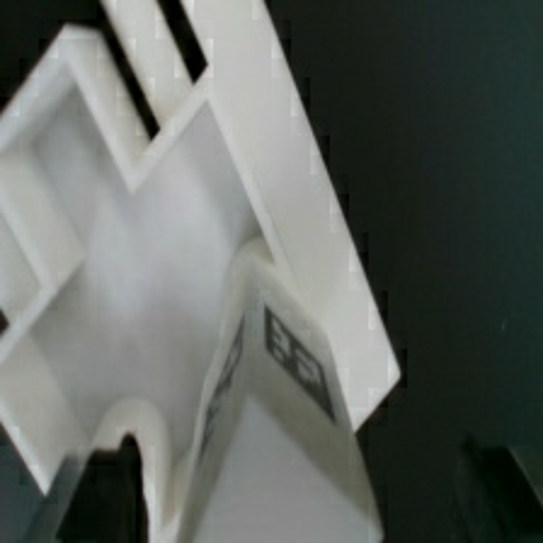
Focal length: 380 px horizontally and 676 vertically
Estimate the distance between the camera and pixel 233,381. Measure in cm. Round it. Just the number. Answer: 9
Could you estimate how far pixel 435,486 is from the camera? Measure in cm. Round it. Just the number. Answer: 19
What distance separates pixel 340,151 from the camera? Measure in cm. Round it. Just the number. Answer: 16
